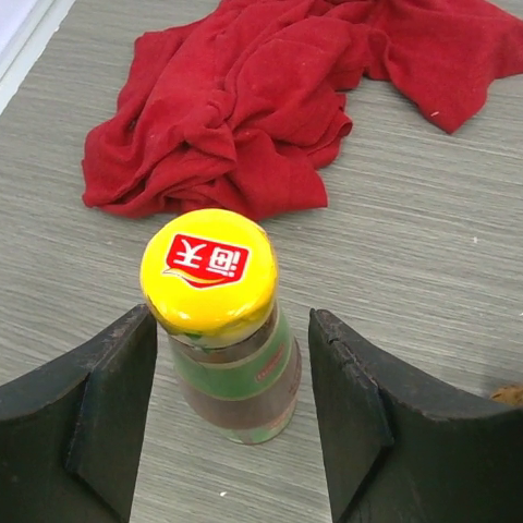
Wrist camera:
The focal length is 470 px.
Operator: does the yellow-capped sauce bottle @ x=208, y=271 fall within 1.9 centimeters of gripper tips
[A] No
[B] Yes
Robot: A
